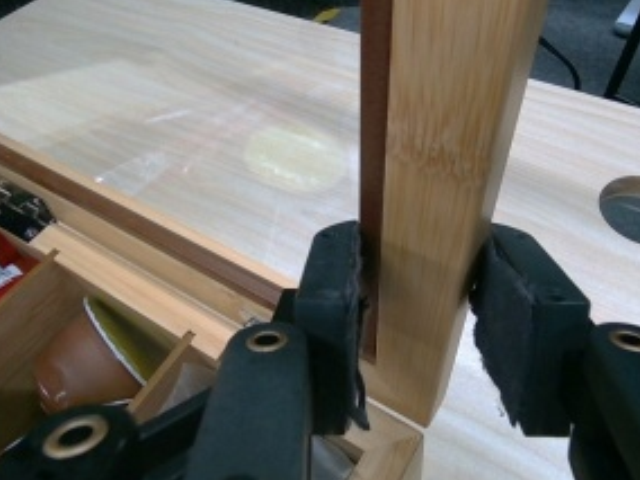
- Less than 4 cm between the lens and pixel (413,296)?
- no
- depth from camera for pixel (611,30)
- about 131.3 cm
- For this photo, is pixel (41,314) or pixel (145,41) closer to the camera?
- pixel (41,314)
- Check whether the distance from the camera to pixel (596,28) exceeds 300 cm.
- no
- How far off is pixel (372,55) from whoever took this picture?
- about 6.5 cm
